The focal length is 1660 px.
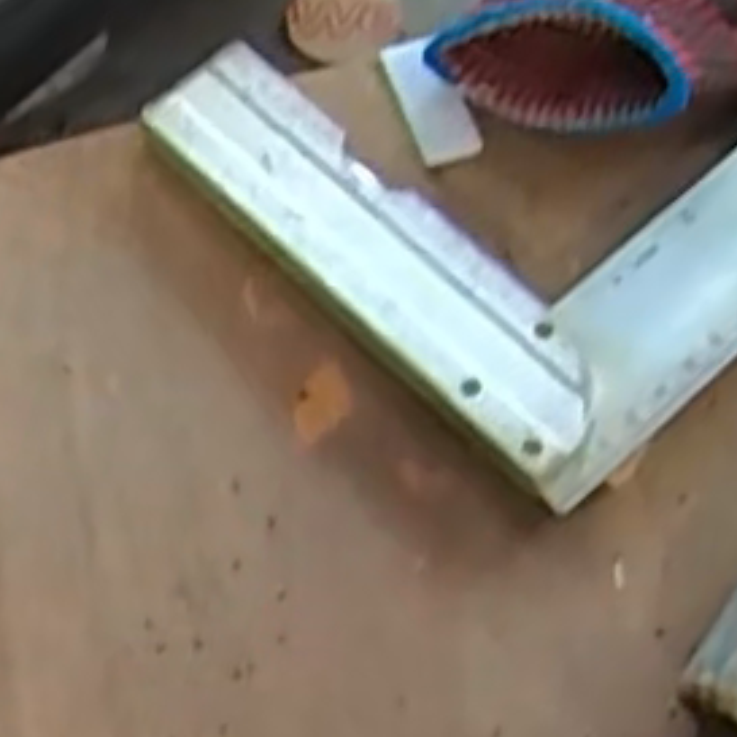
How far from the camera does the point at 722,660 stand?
1.129 ft

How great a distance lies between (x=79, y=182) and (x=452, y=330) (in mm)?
108

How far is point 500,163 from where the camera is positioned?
435 mm

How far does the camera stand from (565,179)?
43.2 cm

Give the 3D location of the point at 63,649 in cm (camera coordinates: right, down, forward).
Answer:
(-6.7, 6.2, 37.1)

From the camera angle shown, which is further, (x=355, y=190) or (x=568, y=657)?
(x=355, y=190)

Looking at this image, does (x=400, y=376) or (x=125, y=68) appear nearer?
(x=400, y=376)

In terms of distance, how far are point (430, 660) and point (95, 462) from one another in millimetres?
92

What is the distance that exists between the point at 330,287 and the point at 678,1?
12.9cm

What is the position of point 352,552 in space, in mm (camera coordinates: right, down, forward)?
(-4, 42, 381)

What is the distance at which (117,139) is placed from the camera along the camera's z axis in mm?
435

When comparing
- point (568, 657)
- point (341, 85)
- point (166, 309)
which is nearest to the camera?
point (568, 657)

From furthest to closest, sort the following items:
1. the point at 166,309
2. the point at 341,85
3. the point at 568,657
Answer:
the point at 341,85 > the point at 166,309 > the point at 568,657

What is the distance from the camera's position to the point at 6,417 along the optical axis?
0.399 m

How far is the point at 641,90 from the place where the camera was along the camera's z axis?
41.7 cm

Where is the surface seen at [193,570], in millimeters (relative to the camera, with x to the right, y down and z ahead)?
(-40, 46, 378)

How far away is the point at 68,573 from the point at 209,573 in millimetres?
32

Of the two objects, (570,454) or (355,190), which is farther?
(355,190)

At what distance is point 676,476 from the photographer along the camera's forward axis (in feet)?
1.290

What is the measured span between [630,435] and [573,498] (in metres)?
0.020

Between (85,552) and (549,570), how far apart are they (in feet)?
0.349

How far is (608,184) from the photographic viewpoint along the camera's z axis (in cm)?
42.9

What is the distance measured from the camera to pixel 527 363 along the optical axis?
1.276ft
